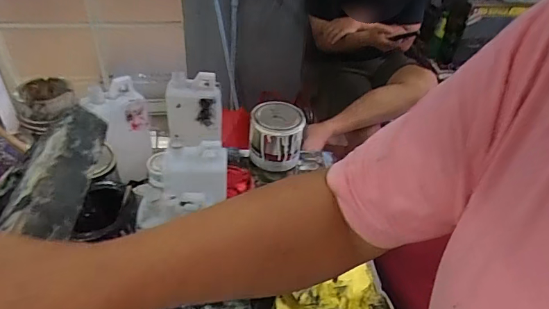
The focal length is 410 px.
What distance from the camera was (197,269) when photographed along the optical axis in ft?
0.869

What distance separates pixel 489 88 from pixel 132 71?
247.2cm

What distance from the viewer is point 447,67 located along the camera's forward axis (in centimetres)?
200.9

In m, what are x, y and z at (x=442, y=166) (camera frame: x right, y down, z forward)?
(0.125, 0.009, 0.300)

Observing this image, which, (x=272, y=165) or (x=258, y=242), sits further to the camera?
(x=272, y=165)

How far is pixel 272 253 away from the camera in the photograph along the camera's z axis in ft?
0.978

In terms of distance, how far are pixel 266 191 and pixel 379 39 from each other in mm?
1336

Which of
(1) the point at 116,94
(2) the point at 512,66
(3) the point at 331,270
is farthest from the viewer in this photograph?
(1) the point at 116,94

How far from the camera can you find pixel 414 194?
0.313 metres

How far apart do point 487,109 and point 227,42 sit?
2.198m

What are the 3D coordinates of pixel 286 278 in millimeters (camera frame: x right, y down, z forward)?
(10, 99, 323)

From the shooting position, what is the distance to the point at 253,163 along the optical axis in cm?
88.2

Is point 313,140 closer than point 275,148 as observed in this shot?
No

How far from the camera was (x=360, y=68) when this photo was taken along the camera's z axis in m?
1.771

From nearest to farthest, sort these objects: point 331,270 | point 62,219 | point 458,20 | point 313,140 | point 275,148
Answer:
point 62,219 < point 331,270 < point 275,148 < point 313,140 < point 458,20

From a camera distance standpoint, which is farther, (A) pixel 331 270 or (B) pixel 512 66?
(A) pixel 331 270

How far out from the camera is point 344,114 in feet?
5.165

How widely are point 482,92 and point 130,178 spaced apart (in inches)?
27.29

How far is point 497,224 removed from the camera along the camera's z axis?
0.259 meters

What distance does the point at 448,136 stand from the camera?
0.294 metres

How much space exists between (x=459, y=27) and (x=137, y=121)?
1.786 metres

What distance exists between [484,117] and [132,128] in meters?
0.632

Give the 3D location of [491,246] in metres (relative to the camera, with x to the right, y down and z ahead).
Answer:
(0.142, 0.060, 0.262)
